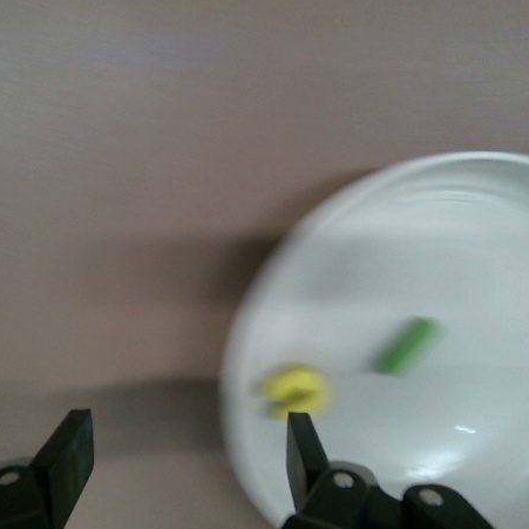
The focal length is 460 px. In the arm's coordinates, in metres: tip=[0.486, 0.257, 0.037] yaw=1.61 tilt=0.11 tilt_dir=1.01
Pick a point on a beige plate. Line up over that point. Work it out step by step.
Beige plate: at (501, 277)
Where the gripper would land: (188, 378)
Error right in the image ≈ 0.147 m
Error up in the image ≈ 0.043 m
Image right, in the arm's axes = (cos(yaw), sin(yaw)) = (cos(1.61), sin(1.61)) = (-0.039, 0.999)
Image up, in the arm's axes = (-sin(yaw), cos(yaw)) = (-0.999, -0.039)
Move = error right × image right + error up × image up = 0.147 × (-0.039, 0.999) + 0.043 × (-0.999, -0.039) = (-0.049, 0.145) m
New position = tip + move = (0.486, 0.257) + (-0.049, 0.145) = (0.437, 0.402) m
Distance to move = √((-0.049)² + 0.145²) = 0.153 m
Lined up before moving (within 0.02 m)? 0.153 ≥ 0.02, so no
